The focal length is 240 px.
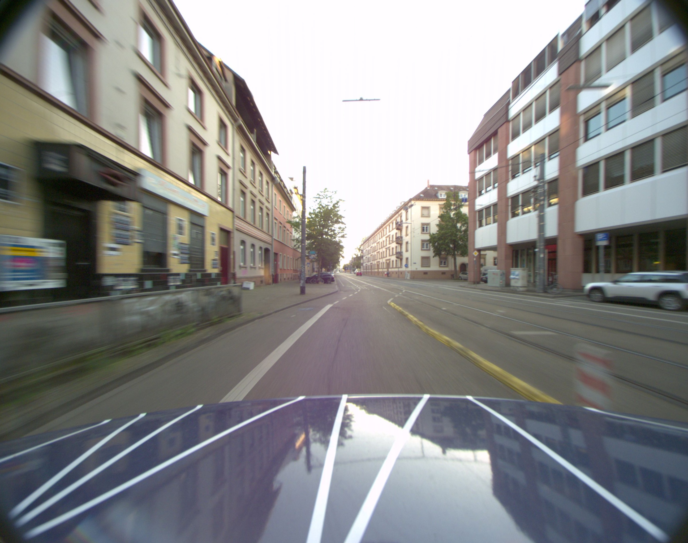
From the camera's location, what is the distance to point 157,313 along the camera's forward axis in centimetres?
472

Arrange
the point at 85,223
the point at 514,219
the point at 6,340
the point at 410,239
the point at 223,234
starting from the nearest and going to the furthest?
the point at 6,340 → the point at 85,223 → the point at 223,234 → the point at 514,219 → the point at 410,239

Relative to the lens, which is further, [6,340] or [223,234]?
[223,234]

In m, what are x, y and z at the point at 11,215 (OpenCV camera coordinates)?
(-6.68, -1.18, 4.84)

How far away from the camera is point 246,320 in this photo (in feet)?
26.0

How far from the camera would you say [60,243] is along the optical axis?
5843 millimetres

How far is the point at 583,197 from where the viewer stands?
1504 cm

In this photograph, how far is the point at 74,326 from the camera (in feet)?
10.8

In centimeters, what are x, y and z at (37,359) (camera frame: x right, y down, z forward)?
(-345, 96, 271)

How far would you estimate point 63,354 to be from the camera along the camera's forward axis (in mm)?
3169

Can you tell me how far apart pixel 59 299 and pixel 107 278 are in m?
1.19

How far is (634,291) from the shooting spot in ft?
33.8

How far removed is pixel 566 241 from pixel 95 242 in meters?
23.0

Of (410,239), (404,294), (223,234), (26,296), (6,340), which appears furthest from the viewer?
(410,239)

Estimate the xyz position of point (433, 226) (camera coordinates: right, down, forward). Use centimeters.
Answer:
(1672, -893, 4564)

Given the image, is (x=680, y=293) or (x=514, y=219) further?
(x=514, y=219)

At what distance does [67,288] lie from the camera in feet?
19.7

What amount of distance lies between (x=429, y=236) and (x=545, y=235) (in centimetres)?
3061

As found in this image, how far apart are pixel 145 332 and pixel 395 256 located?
56.2 meters

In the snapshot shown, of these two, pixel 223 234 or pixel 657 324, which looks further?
pixel 223 234

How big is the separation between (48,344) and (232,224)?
13358 mm

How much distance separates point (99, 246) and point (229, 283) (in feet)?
28.3

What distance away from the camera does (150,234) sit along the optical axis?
335 inches
